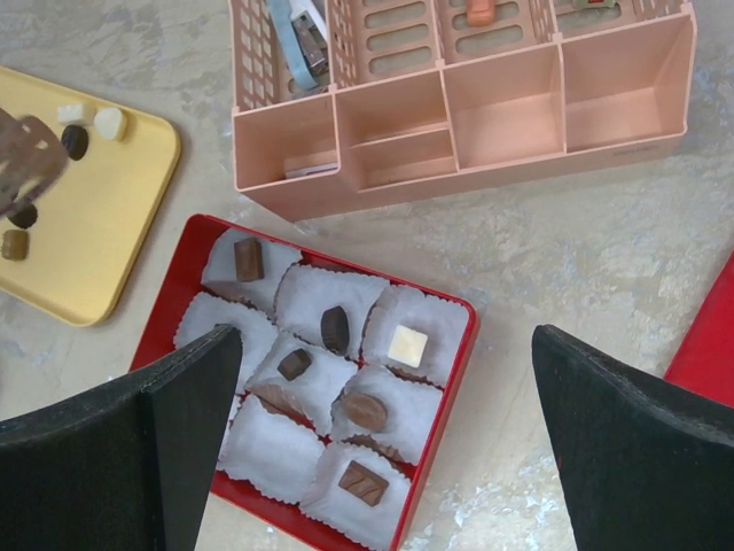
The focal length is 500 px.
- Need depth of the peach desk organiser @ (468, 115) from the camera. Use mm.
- The camera is 407 millimeters from the peach desk organiser @ (468, 115).
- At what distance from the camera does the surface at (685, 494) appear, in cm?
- About 7.1 centimeters from the camera.
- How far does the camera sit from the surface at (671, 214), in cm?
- The depth is 37.0 centimeters.
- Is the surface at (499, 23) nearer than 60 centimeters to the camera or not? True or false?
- True.
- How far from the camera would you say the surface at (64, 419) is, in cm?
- Depth: 8.1 centimeters.
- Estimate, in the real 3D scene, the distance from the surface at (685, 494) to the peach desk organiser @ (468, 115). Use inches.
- They're about 14.8 inches apart.
